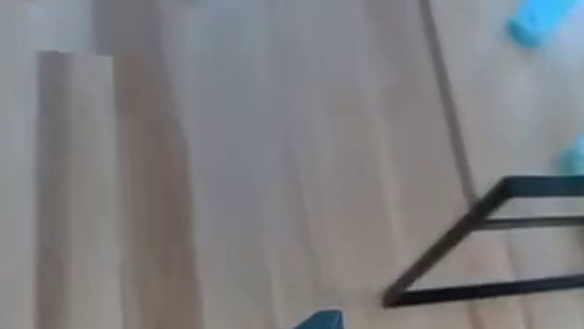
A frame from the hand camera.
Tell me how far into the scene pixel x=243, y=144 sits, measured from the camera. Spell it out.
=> forty-six centimetres
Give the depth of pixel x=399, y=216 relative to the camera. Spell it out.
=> forty-six centimetres
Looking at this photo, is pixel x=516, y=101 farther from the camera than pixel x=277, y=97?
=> no
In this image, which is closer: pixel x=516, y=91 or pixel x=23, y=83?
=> pixel x=516, y=91
